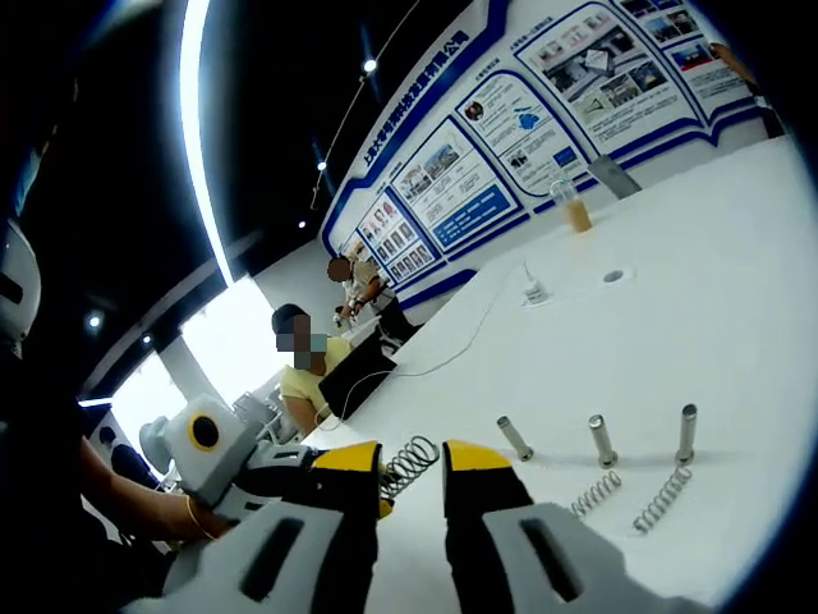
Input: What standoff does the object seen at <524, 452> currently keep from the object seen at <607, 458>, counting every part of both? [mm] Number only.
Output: 75
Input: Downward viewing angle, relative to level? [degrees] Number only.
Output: 7
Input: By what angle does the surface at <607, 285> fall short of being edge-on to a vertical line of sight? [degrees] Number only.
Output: 90
